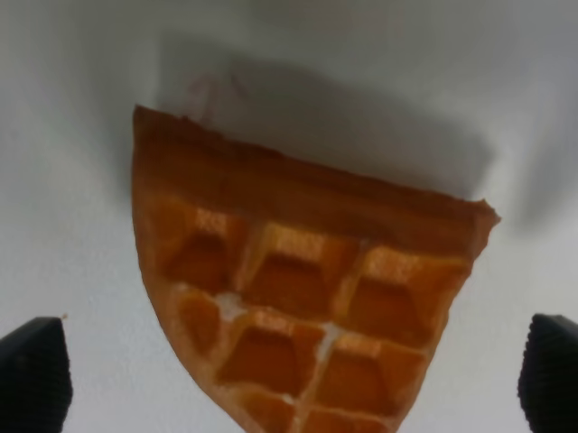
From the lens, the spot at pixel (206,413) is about 18 cm away.
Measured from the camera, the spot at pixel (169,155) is 11 cm away.
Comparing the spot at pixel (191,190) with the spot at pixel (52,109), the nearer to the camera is the spot at pixel (191,190).
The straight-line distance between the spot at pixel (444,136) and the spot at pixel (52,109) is 10 cm.
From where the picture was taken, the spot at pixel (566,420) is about 11 cm away.
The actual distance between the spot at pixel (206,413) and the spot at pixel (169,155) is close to 10 cm.
